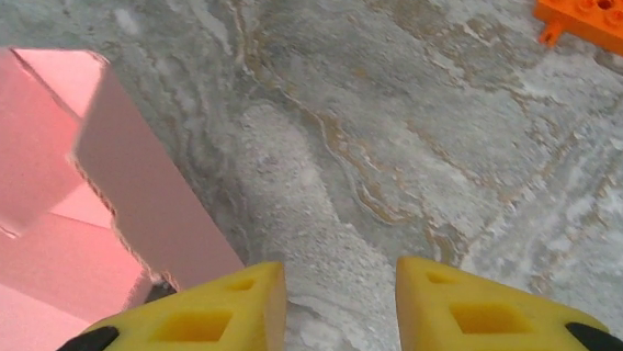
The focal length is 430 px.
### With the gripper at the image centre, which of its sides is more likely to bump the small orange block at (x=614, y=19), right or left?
right

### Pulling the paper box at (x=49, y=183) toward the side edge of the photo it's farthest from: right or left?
right

